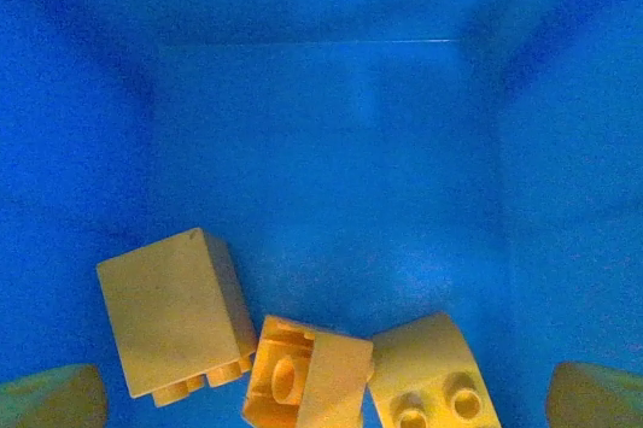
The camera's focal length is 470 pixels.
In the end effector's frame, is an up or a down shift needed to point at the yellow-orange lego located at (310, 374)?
down

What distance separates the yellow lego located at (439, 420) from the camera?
13.2 centimetres

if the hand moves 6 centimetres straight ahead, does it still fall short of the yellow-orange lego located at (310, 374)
nope

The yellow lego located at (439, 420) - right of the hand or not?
yep

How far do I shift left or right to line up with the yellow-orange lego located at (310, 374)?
0.3 centimetres left

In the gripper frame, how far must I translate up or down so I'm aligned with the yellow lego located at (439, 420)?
3.9 centimetres down

